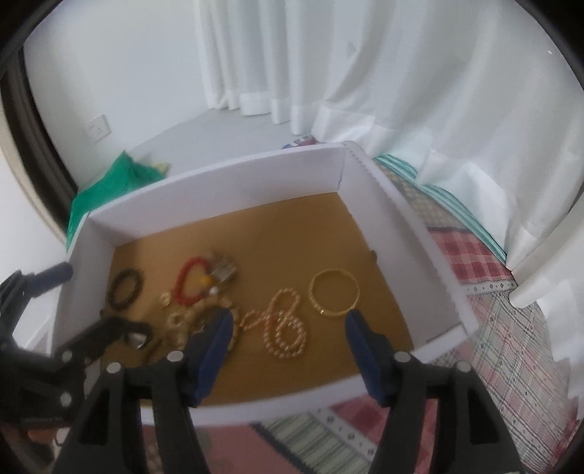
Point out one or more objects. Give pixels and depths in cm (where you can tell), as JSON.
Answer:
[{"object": "pearl necklace", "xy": [281, 325]}, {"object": "box", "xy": [219, 182], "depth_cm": 31.2}, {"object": "gold bangle", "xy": [334, 294]}]

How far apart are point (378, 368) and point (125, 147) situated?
98.3cm

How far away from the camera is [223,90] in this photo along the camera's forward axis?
676mm

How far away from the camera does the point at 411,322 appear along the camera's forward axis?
23.0 centimetres

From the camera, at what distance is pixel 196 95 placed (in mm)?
695

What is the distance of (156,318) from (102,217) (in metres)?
0.203

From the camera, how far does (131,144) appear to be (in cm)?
64.3

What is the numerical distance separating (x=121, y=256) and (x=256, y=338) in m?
0.297

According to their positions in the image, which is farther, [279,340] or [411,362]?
[279,340]

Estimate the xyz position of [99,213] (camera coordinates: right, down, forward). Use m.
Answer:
(-0.317, -0.064, 0.274)

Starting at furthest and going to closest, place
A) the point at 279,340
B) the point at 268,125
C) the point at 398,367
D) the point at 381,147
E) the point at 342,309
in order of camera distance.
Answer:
the point at 268,125, the point at 381,147, the point at 342,309, the point at 279,340, the point at 398,367

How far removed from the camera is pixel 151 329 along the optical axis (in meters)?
0.252

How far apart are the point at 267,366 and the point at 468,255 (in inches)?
14.08

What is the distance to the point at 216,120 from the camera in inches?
26.51

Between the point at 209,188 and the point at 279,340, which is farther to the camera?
the point at 209,188

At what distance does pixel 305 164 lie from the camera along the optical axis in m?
0.322

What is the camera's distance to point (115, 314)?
26.5 cm

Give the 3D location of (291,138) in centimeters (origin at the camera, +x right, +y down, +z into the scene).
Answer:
(0.8, -30.0, 53.6)
